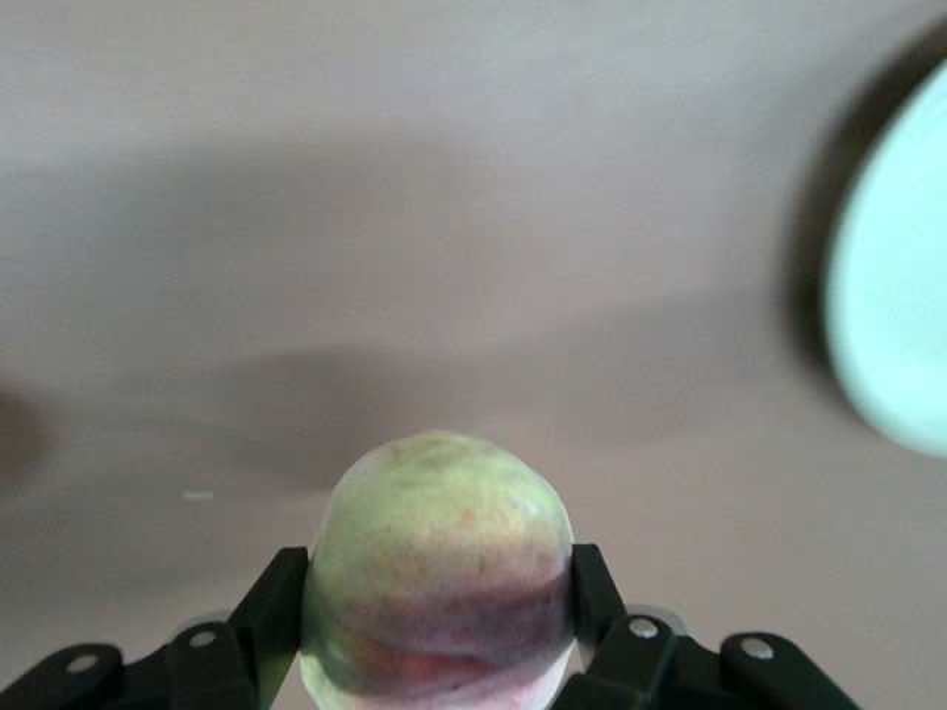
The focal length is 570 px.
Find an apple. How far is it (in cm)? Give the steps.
Position in the image: (438, 595)
Edge pixels: (308, 570), (568, 570)
Apparent size = 568 - 308 = 260 px
True size ≈ 6.5 cm
Distance from the camera = focal length * true size / apparent size = 570 * 6.5 / 260 = 14.2 cm
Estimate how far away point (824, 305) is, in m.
0.280
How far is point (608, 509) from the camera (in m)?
0.315
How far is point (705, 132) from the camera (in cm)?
24.5
